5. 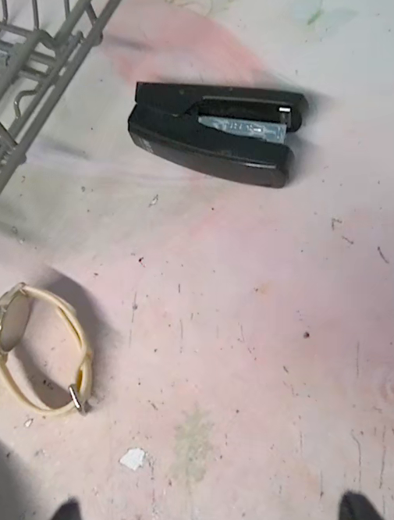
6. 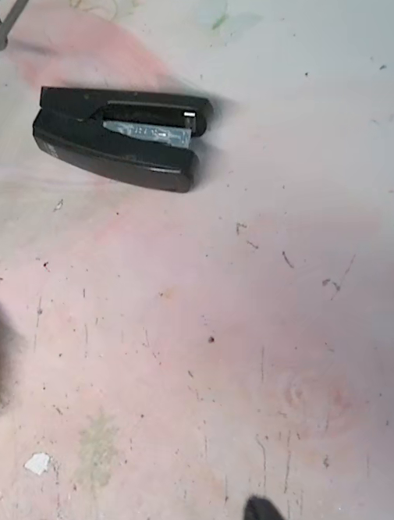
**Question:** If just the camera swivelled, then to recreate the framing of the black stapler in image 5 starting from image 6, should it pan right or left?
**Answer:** left

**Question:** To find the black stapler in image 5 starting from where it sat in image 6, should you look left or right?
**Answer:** right

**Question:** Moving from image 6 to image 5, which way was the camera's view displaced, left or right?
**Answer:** left

